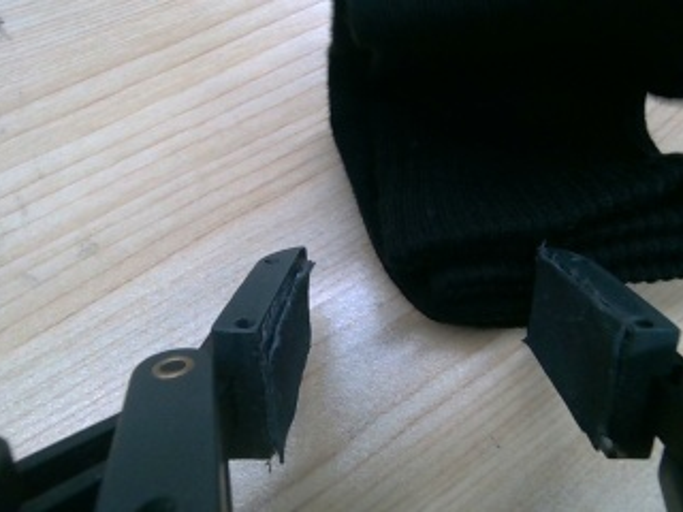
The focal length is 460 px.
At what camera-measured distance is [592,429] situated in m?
0.072

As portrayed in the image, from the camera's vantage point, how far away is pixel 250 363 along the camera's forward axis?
0.070 m

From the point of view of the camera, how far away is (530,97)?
99 mm

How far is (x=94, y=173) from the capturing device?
142 mm

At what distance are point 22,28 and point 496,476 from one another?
0.206 m

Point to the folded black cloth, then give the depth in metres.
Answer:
[517, 161], 0.103 metres

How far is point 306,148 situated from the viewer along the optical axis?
143mm

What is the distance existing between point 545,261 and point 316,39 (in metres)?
0.119

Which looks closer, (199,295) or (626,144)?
(626,144)

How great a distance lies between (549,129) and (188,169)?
0.100 metres

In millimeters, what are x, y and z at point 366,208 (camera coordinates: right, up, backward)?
(7, 13, -126)

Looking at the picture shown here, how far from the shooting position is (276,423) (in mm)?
74

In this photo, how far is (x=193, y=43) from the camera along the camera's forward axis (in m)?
0.163

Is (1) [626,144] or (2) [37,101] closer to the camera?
(1) [626,144]

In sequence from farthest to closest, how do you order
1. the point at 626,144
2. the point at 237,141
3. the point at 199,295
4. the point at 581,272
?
1. the point at 237,141
2. the point at 199,295
3. the point at 626,144
4. the point at 581,272

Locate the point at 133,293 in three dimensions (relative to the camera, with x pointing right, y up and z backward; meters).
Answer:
(-0.055, -0.010, -0.125)

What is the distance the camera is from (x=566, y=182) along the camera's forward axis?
0.096 metres

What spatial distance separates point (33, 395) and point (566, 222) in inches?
5.04
